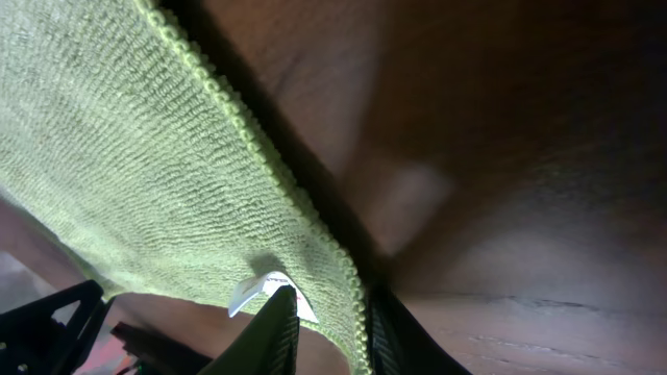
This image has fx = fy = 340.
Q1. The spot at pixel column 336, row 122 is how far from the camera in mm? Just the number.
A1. 61

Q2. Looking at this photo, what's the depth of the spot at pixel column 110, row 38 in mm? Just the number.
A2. 71

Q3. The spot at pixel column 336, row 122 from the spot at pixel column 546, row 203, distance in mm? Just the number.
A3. 37

